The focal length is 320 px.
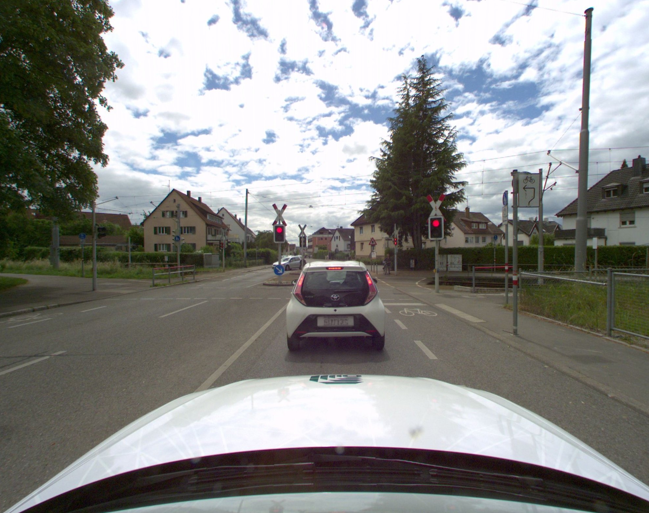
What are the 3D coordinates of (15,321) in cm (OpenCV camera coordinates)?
(-792, 164, 833)

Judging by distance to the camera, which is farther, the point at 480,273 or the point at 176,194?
the point at 176,194

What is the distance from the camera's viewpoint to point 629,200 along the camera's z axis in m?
30.3

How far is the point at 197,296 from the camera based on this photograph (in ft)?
41.5

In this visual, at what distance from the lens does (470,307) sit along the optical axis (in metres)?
9.18

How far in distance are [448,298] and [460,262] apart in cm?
1574

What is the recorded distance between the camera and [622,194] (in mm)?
31568

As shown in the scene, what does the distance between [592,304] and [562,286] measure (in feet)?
3.24

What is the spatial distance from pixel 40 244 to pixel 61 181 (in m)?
48.6

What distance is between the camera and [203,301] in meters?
11.2

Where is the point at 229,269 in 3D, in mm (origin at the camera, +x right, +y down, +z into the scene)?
(-10126, 1380, 34318)

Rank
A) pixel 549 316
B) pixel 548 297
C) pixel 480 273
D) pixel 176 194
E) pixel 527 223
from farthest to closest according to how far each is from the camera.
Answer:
pixel 527 223, pixel 176 194, pixel 480 273, pixel 548 297, pixel 549 316

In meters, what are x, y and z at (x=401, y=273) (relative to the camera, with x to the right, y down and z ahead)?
(6.46, 1.36, 26.22)

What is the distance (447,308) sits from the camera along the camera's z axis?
9.08 metres

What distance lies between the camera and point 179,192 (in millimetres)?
56406

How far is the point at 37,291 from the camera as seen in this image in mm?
13948

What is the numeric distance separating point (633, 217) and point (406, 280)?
86.5ft

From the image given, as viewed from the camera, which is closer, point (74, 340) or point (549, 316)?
point (74, 340)

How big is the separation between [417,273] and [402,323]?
19469mm

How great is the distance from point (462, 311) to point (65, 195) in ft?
54.5

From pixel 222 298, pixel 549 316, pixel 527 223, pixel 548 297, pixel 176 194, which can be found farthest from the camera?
pixel 527 223

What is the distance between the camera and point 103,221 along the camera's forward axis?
247 ft

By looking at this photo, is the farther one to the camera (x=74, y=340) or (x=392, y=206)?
(x=392, y=206)
